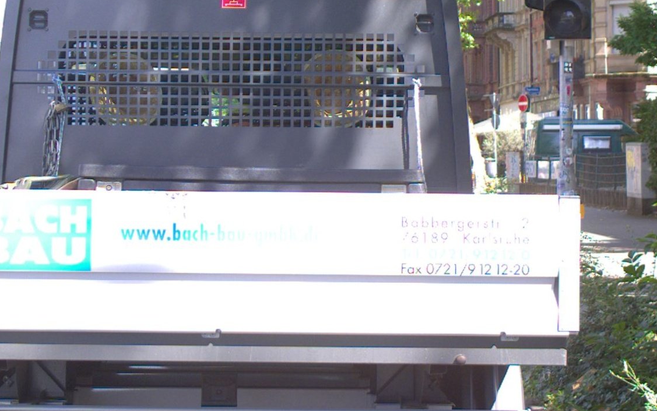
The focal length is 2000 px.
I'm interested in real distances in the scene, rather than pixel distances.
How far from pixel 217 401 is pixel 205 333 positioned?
1.26 meters

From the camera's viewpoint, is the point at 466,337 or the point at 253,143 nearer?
the point at 466,337

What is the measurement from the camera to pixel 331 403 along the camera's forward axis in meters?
6.96

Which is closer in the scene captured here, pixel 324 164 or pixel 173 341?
pixel 173 341

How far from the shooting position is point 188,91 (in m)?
8.11

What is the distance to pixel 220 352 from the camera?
576 cm

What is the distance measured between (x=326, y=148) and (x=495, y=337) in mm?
2513

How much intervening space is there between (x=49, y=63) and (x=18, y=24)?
0.77 ft

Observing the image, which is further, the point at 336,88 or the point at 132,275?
the point at 336,88

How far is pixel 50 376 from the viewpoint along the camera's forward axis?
5.93 metres

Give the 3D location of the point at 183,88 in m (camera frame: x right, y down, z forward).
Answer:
(-0.59, -0.47, 8.11)

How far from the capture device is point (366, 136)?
8.12 m

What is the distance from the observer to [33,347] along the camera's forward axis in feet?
19.3

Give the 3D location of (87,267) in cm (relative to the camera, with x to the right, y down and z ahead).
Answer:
(-69, 18, 570)

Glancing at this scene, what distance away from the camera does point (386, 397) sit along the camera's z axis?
21.9ft

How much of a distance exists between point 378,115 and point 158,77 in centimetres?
91

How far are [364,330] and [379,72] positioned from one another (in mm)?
2552

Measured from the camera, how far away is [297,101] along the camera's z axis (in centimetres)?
811

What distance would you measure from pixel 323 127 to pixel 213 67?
53 cm

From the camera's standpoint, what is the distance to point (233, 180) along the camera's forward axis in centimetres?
779

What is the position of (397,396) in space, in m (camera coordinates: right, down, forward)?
(0.22, 0.61, 6.47)
